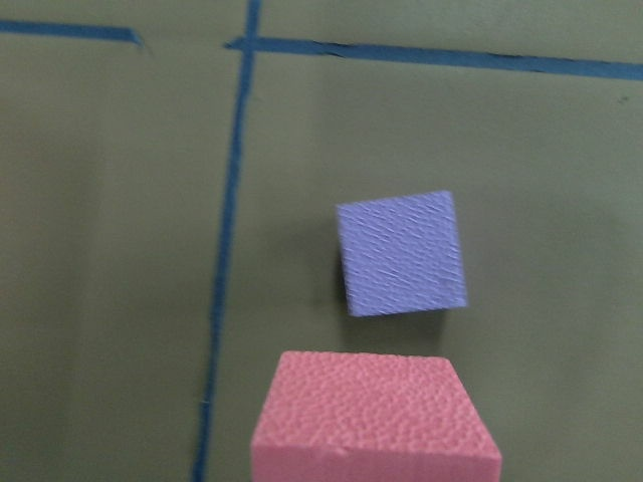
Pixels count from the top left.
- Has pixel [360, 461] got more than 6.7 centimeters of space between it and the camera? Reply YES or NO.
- YES
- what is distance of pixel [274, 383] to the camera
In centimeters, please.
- Depth: 11.6 centimeters.
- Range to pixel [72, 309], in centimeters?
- It's 34.7 centimeters away.
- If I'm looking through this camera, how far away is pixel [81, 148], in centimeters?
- Around 34.5 centimeters.
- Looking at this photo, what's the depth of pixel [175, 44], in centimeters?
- 33.2 centimeters, roughly.
